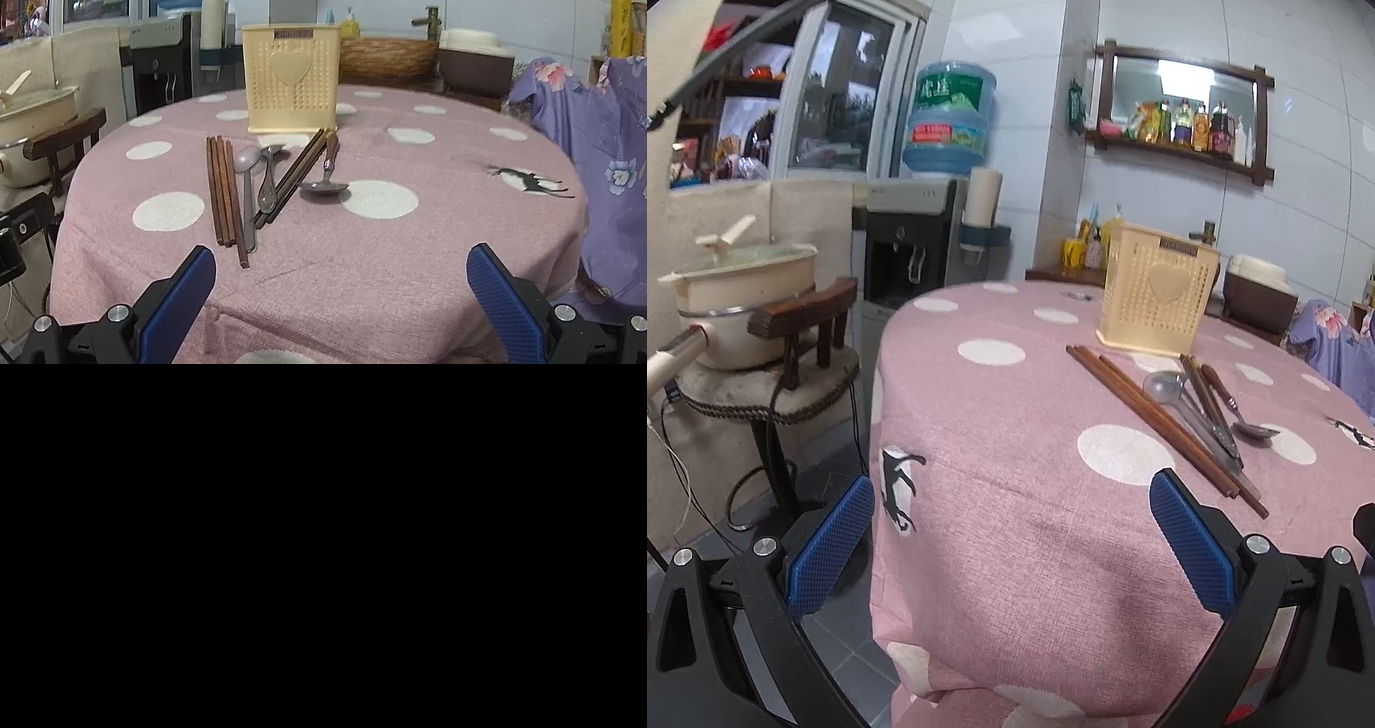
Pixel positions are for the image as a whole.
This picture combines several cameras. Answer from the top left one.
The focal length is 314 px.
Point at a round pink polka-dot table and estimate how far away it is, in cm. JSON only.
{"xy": [441, 216], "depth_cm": 24.6}
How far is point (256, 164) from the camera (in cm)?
31.4
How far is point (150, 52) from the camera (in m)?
0.908
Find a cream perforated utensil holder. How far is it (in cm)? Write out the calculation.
Pixel: (291, 79)
Endpoints: (246, 79), (338, 78)
Apparent span = sqrt((338 - 246)^2 + (79 - 78)^2) = 92 px
Physical span: about 13.0 cm
Distance from the camera = focal length * physical span / apparent span = 314 * 13.0 / 92 = 44.4 cm
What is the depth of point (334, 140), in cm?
39.0
